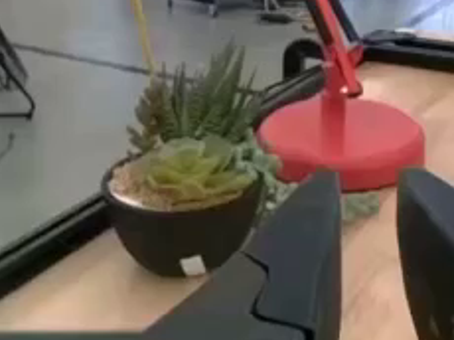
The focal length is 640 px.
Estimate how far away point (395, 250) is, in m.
0.440
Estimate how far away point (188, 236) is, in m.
0.368
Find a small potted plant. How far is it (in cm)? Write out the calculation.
Pixel: (188, 186)
Edge pixels: (105, 194), (255, 146)
Span in the image = sqrt((255 - 105)^2 + (194 - 146)^2) = 157 px
Real span ≈ 9.6 cm
Distance = focal length * real span / span in the image = 640 * 9.6 / 157 = 39.1 cm
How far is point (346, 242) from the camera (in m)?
0.441
